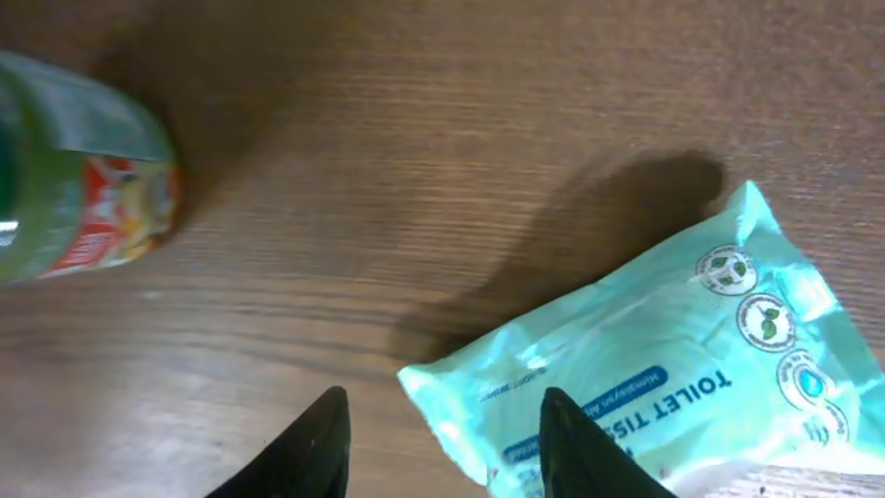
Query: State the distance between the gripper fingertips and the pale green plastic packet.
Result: 7.1 centimetres.
